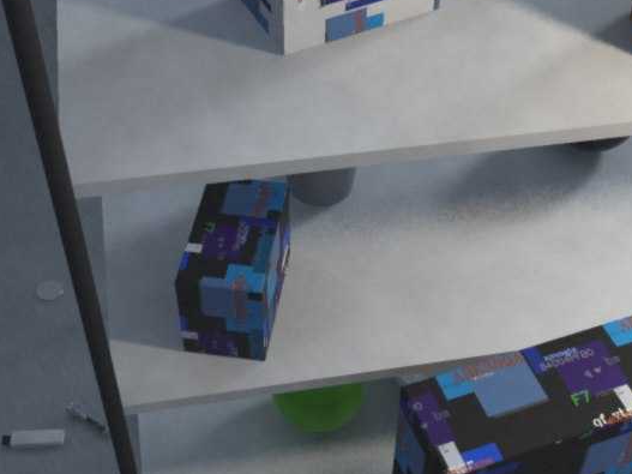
I want to know how far the point at (190, 160) is from the camera. [inches] -> 20.4 inches or so.
Depth to the bolt @ (77, 411), please. [inches] -> About 33.6 inches.
So which is further, the plug @ (34, 438) or the point at (185, 282)? -> The farther one is the plug @ (34, 438).
Which of the point at (0, 367) and the point at (248, 304) is at the front, depth-wise? -> That's the point at (248, 304).
How far away does the box @ (234, 269) sit from the point where this was shot in inches? -> 24.6 inches or so.
In this picture, how far from the camera is the point at (396, 466) in inches? -> Approximately 22.9 inches.
